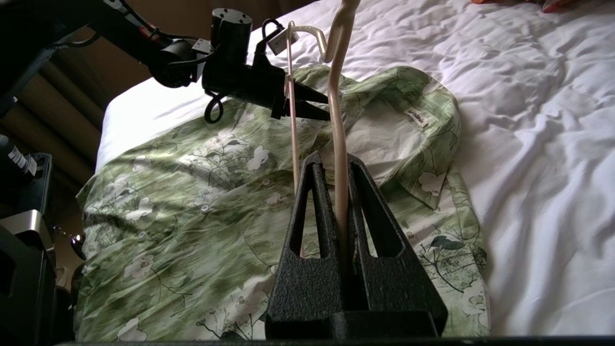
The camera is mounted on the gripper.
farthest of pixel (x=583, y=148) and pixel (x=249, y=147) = Pixel (x=249, y=147).
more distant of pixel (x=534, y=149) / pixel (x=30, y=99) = Pixel (x=30, y=99).
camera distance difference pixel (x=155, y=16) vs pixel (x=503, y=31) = 35.2 inches.
